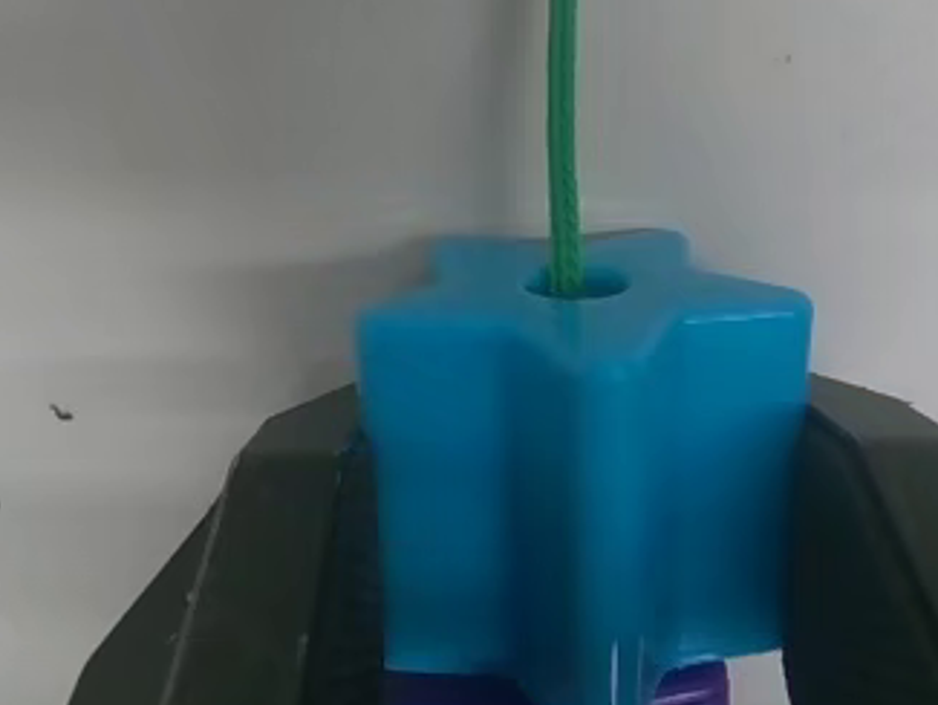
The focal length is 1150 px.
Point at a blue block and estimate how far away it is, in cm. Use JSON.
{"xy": [581, 455], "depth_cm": 7.5}
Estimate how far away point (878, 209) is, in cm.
10.0
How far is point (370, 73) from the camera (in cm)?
9.7
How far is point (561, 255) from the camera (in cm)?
9.3
